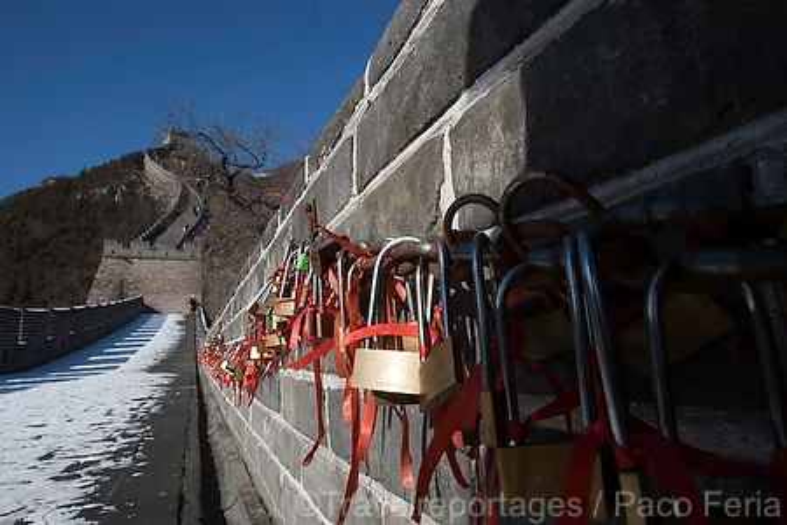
<question>Judging from the image, how far is the gray brick located at <488, 149> from the spot at <567, 21>?
A. 18.1 centimetres
B. 8.8 centimetres</question>
<answer>B</answer>
<question>From the camera, how far is the gray brick located at <488, 149>?
A. 37.1 centimetres
B. 19.6 centimetres
C. 133.2 centimetres
D. 70.3 centimetres</question>
<answer>A</answer>
<question>How far away does the spot at <700, 389> sit from the point where this was shot?
A. 117.3 centimetres
B. 62.4 centimetres
C. 33.2 centimetres</question>
<answer>C</answer>
<question>Give me the depth of the spot at <714, 58>.
A. 33.0 centimetres
B. 19.8 centimetres
C. 11.9 centimetres</question>
<answer>A</answer>
